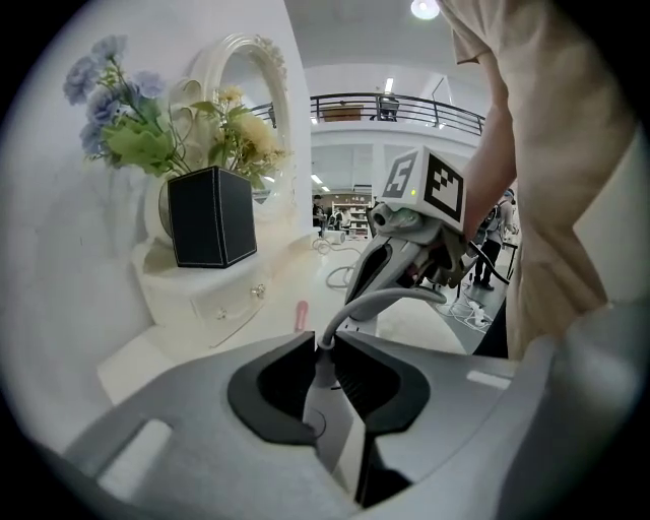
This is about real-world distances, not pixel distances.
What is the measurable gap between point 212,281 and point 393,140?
12.409 feet

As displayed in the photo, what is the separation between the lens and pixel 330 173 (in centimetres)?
377.8

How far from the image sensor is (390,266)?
0.499 ft

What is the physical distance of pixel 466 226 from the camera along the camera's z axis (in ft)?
0.40

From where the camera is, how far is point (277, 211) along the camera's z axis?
0.59 m

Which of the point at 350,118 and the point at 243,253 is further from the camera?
the point at 350,118

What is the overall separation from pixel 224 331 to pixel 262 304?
8.7 cm

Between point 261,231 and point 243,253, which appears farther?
point 261,231

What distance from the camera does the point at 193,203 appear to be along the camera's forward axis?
147 millimetres

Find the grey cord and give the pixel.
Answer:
(379,298)

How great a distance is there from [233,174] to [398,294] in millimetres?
232

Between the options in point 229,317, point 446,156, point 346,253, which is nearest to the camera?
point 229,317

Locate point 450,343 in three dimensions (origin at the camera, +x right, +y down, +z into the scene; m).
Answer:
(0.175, 0.121, 0.163)

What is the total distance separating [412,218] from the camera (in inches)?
5.48

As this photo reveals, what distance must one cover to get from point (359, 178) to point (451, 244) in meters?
4.19

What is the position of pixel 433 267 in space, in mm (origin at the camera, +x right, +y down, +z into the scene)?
(130, 12, 163)

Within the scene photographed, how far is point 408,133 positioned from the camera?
2.46 metres

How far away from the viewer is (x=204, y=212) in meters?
0.15
